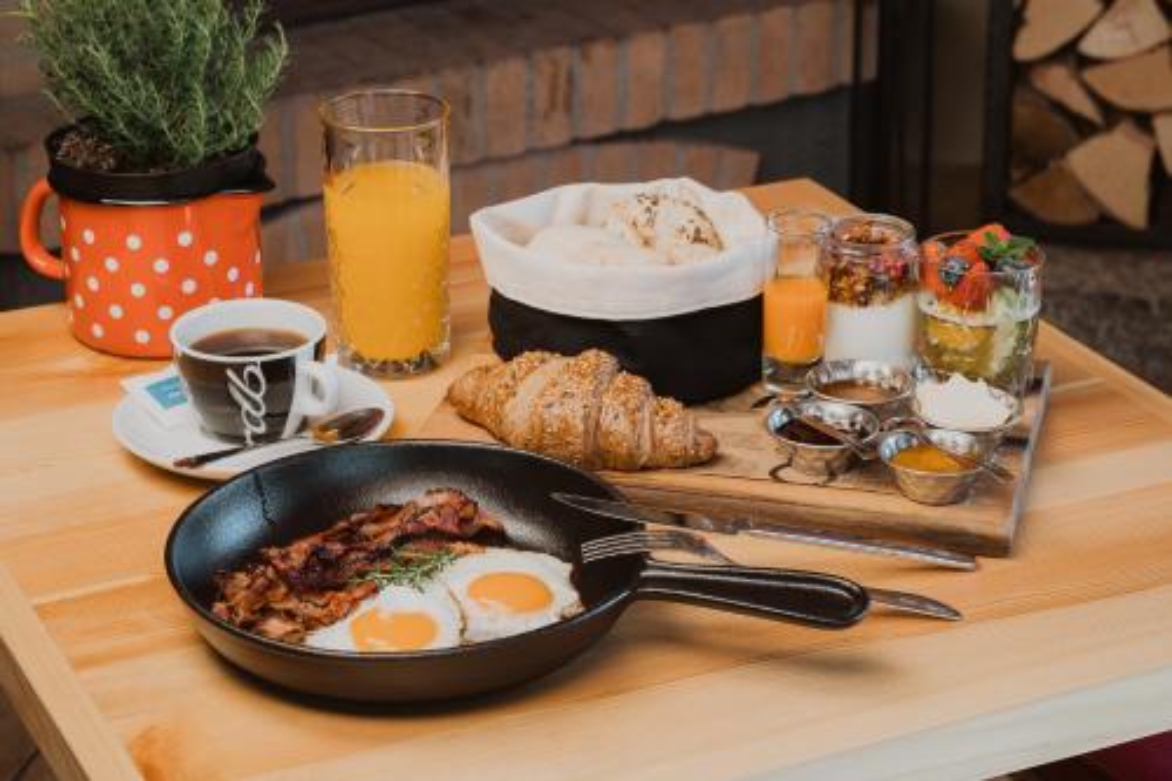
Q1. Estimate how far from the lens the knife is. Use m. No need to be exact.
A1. 1.5

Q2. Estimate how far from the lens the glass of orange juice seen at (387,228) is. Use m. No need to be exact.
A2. 1.7

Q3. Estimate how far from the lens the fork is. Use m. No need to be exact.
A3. 1.5

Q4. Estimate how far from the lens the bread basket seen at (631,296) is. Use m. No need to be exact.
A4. 1.7

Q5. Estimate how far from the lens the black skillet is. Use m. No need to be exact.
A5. 1.6

